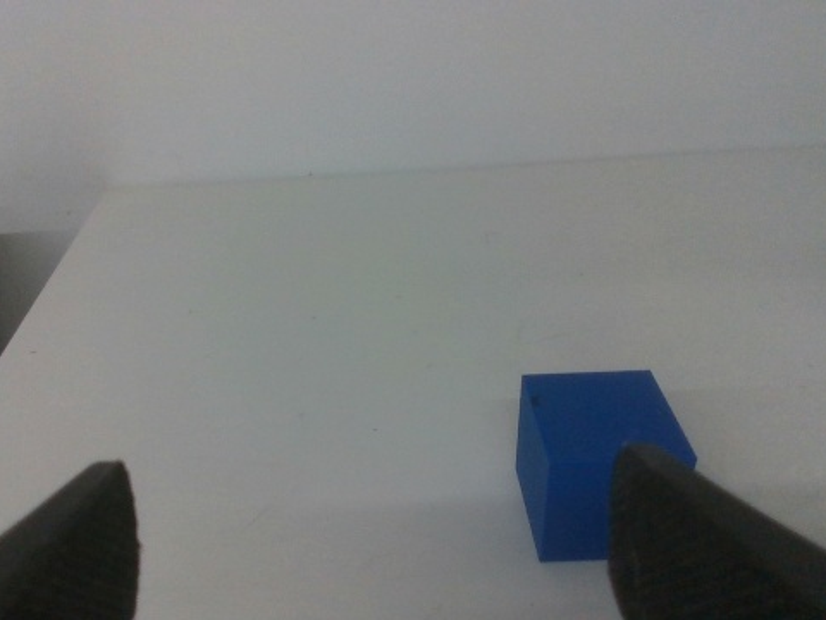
For the blue cube at (589,412) to switch to the other side of the gripper, must it move right or left in the camera's view?
left

If a pan meant to centre the blue cube at (589,412) went the right way but far too far, which edge of the view would the blue cube at (589,412) drift toward, right or left?
left

